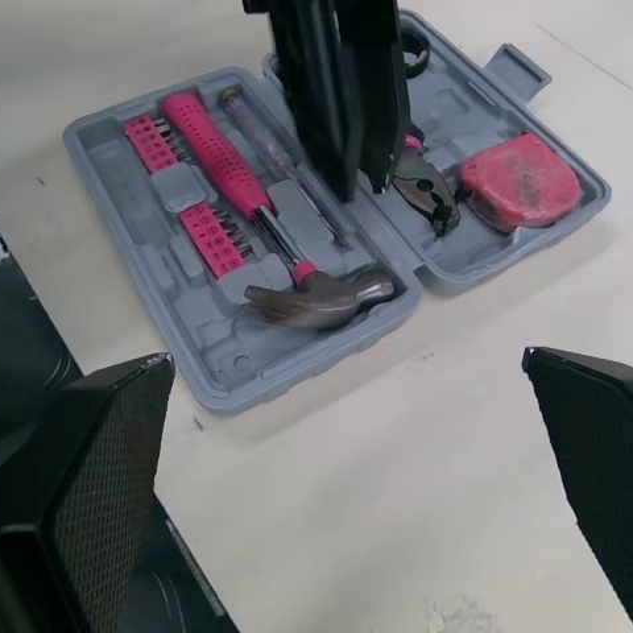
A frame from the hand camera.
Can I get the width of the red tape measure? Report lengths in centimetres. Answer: 6.2
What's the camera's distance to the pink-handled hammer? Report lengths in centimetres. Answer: 29.2
